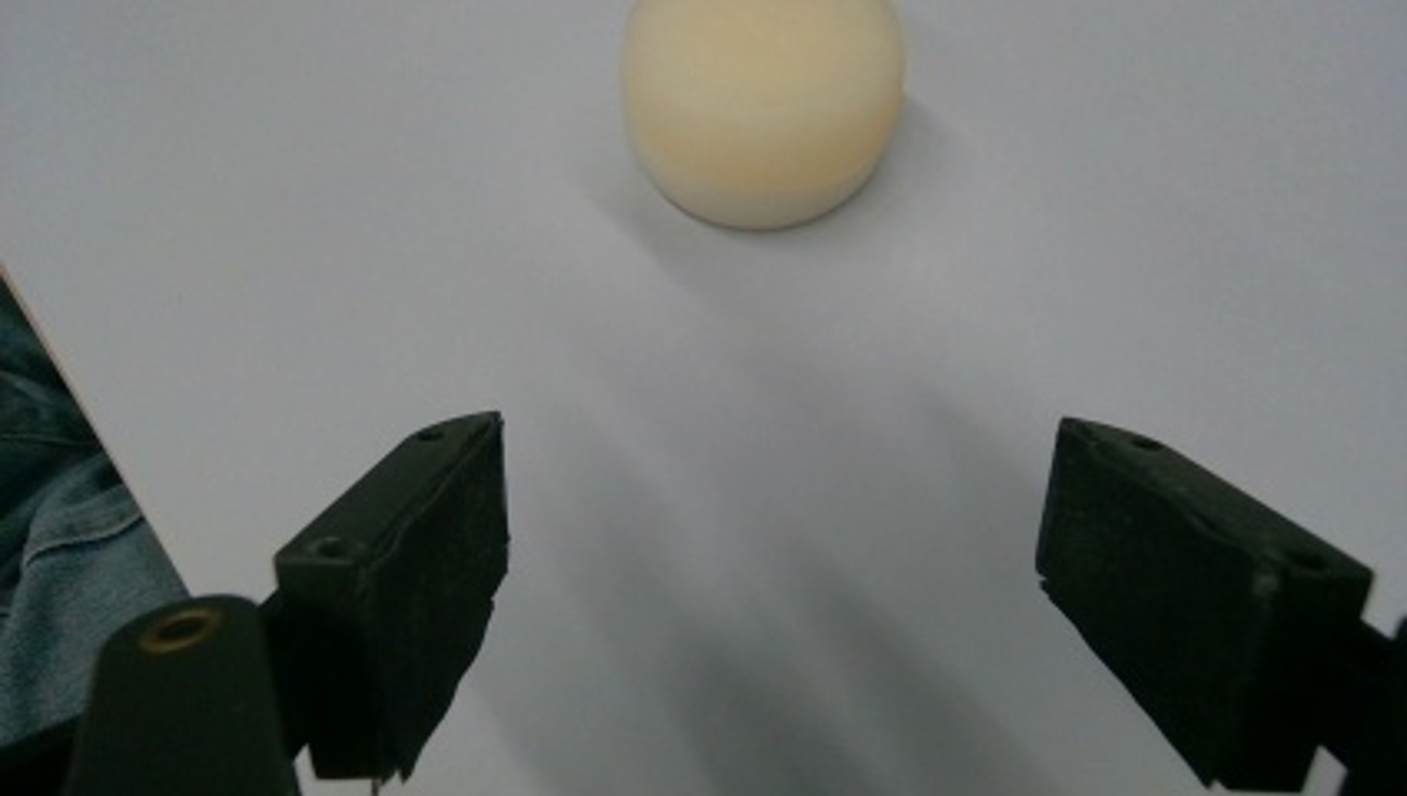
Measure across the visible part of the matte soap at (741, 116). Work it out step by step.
Actual size: about 5.9 cm
Edge pixels: (625, 116), (897, 116)
Size in pixels = 897 - 625 = 272 px
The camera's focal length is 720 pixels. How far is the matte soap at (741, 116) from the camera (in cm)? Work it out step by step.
Distance = focal length * actual size / size in pixels = 720 * 5.9 / 272 = 15.6 cm
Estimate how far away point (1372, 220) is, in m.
0.169
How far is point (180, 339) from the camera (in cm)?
16.8
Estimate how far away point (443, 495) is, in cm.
7.5
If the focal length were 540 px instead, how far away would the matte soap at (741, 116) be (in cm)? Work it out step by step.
Distance = focal length * actual size / size in pixels = 540 * 5.9 / 272 = 11.7 cm
